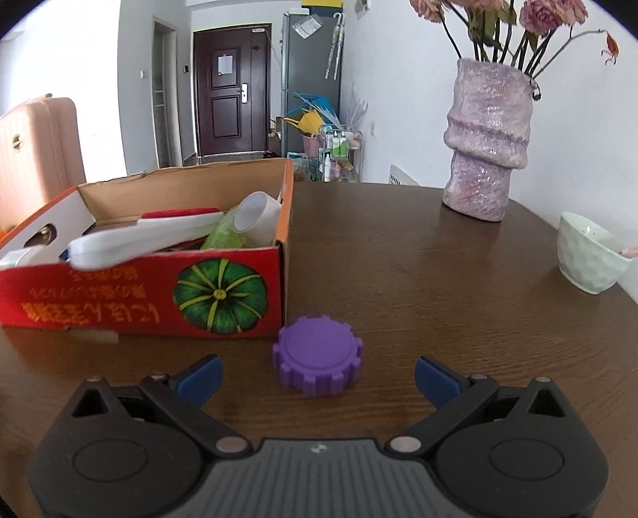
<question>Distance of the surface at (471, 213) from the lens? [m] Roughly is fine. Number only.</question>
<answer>0.39</answer>
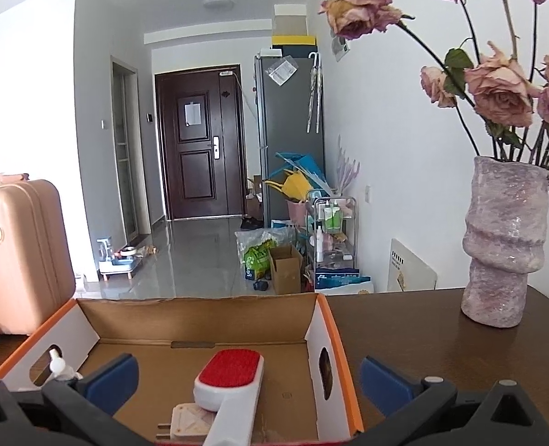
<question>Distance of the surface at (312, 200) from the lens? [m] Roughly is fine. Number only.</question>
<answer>2.20</answer>
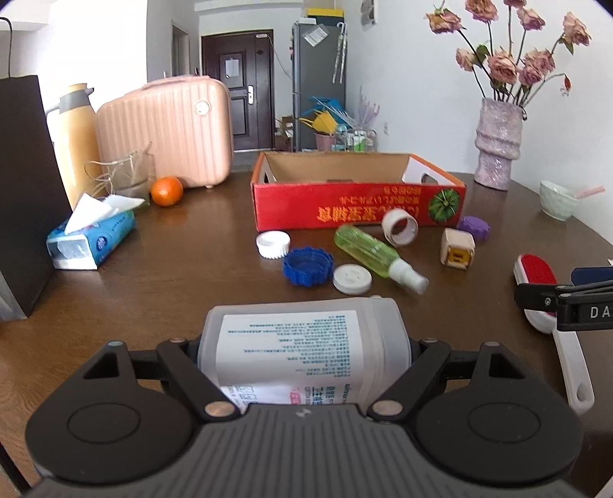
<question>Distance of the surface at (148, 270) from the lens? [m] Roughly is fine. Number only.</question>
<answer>0.33</answer>
